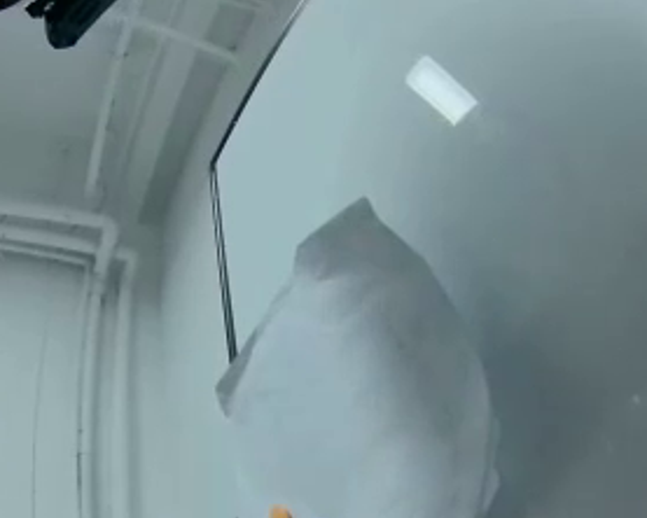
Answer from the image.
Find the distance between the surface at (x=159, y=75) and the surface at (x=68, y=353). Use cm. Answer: about 168 cm
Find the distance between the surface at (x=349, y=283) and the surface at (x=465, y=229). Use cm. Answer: about 7 cm
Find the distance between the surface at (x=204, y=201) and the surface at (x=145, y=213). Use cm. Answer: about 127 cm
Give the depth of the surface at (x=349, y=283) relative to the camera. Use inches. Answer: about 9 in
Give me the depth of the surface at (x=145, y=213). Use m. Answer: about 2.75 m
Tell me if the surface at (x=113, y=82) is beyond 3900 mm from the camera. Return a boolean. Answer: false
